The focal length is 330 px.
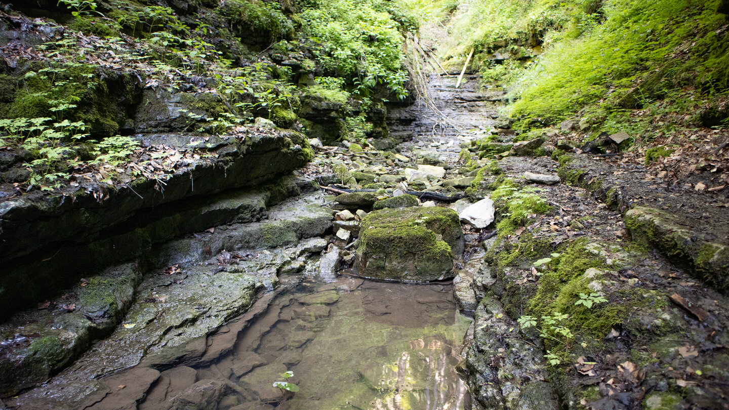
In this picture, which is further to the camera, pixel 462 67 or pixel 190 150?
pixel 462 67

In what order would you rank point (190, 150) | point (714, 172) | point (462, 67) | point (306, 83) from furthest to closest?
point (462, 67)
point (306, 83)
point (190, 150)
point (714, 172)

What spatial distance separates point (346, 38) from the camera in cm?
1298

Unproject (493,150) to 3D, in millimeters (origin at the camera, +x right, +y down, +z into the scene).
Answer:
(3757, -1602, 9641)

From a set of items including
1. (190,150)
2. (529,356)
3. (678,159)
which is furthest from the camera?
(190,150)

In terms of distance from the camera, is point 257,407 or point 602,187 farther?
point 602,187

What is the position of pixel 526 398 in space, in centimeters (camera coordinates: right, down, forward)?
(119, 142, 243)

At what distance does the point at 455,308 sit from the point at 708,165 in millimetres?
3223

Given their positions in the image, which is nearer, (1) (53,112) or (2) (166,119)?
(1) (53,112)

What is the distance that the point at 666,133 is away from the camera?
5.07 meters

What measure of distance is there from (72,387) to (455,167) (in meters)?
9.46

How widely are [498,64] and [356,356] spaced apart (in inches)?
744

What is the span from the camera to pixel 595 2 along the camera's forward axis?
12.3m

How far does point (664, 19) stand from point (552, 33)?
8192 mm

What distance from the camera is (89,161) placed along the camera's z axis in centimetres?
411

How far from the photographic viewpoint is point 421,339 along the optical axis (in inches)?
150

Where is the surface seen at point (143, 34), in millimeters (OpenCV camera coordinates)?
(-4778, -3694, 7148)

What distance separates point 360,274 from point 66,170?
13.4 ft

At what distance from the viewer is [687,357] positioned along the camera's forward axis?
1.84 meters

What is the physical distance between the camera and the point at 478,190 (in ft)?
22.5

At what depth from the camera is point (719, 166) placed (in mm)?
3477

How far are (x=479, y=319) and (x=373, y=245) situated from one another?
7.11 feet

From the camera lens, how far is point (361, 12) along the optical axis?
14516 millimetres
